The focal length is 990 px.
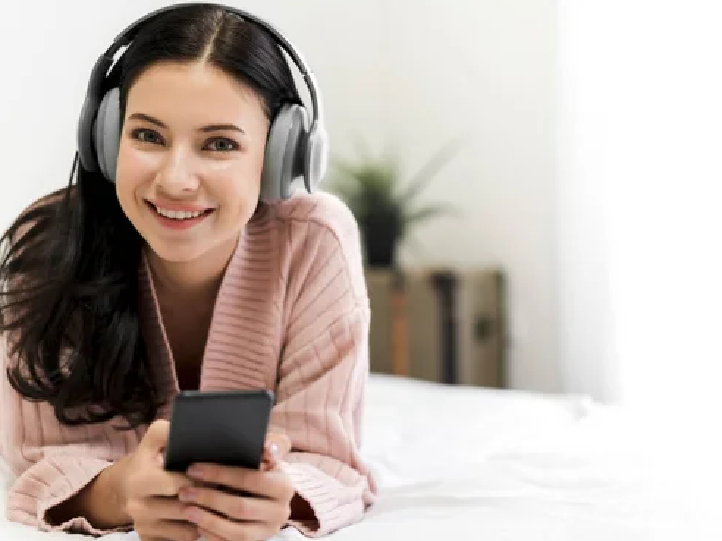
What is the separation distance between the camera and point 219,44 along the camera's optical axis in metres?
0.98

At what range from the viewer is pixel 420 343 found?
8.13ft

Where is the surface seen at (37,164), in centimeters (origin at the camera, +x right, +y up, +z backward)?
(-56, 18, -170)

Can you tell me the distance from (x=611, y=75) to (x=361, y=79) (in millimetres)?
938

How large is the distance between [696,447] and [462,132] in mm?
1606

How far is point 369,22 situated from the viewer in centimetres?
289

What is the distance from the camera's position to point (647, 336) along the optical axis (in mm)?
2039

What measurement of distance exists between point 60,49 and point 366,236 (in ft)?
3.88

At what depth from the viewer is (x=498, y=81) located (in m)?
2.67

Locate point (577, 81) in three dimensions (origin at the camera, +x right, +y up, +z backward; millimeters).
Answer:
(493, 431, -2269)

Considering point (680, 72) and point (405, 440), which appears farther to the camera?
point (680, 72)

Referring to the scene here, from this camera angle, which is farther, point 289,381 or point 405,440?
point 405,440

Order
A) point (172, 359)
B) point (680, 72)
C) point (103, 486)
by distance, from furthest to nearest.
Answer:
point (680, 72) → point (172, 359) → point (103, 486)

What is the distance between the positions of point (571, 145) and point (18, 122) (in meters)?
1.23

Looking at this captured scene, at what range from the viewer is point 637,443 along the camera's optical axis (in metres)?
1.33

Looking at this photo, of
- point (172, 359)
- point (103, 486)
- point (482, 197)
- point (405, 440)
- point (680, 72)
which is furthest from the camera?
point (482, 197)

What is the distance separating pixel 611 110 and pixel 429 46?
855mm

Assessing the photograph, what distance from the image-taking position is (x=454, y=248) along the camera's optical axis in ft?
9.25

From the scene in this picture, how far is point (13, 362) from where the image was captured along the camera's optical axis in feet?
3.44

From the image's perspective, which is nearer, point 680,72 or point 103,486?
point 103,486

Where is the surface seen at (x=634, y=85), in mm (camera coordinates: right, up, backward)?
(567, 383, -2065)

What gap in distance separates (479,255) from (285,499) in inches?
76.6

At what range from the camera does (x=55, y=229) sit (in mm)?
1099
